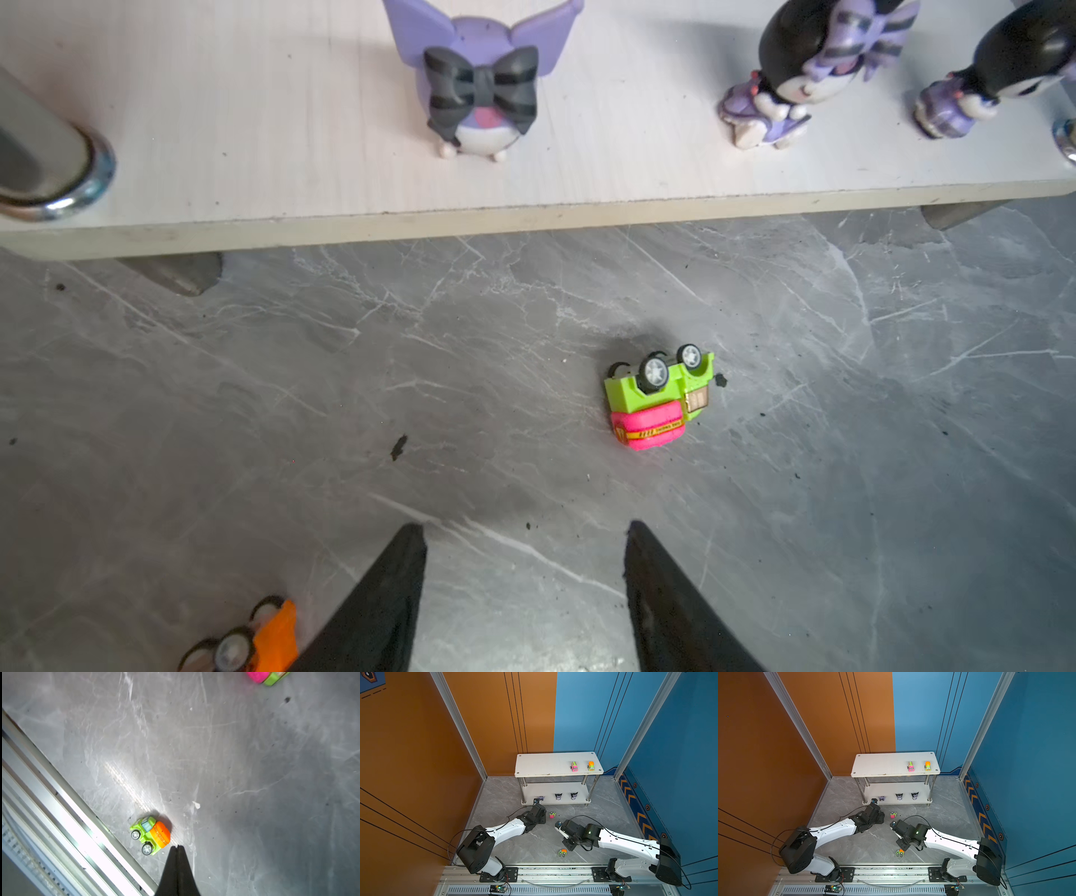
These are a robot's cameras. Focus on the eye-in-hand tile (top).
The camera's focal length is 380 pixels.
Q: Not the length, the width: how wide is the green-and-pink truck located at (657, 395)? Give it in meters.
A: approximately 0.037 m
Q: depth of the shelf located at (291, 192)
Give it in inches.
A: approximately 4.7 in
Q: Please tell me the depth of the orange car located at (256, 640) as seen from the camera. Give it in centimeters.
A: approximately 11.8 cm
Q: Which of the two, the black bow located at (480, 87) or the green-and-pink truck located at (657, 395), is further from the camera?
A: the green-and-pink truck
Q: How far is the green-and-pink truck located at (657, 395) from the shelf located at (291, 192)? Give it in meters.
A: approximately 0.158 m
